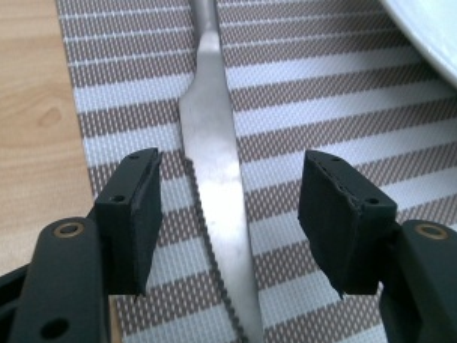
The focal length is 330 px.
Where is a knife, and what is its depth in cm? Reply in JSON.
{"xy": [215, 173], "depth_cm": 12.0}
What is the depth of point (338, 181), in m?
0.082
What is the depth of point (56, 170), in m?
0.113
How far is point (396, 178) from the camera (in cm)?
13.6
